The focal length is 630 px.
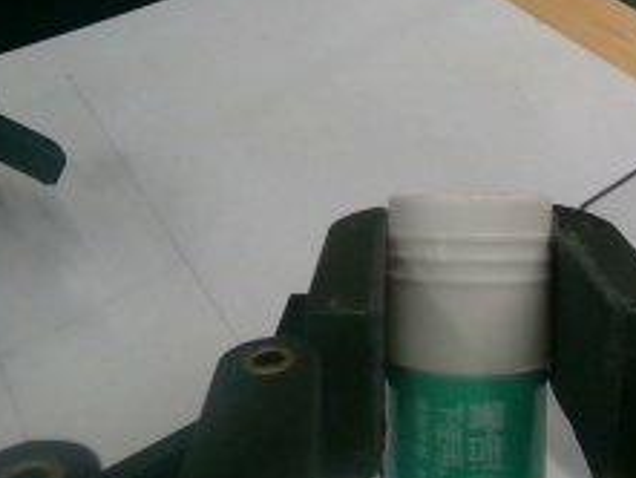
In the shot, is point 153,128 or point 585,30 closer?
point 153,128

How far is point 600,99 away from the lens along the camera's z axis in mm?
372

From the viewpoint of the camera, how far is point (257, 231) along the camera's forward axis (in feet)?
1.103

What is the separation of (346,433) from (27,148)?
28.9cm

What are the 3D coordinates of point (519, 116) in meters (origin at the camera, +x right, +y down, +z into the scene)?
(0.124, -0.075, 0.370)

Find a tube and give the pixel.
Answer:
(464, 312)

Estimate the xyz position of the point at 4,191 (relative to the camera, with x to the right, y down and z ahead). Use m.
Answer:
(-0.172, -0.027, 0.376)

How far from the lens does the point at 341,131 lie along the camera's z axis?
38.0 cm

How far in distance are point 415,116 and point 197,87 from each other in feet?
0.478

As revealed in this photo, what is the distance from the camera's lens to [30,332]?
312 mm

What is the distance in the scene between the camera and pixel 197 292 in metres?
0.316

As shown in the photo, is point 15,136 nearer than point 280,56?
Yes

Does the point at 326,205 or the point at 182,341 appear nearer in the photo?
the point at 182,341

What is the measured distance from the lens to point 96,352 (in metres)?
0.301

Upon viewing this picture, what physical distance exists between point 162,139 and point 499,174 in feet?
0.659

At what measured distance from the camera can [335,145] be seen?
372 millimetres

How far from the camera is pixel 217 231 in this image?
0.340m

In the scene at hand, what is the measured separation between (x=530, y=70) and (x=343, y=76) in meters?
0.124
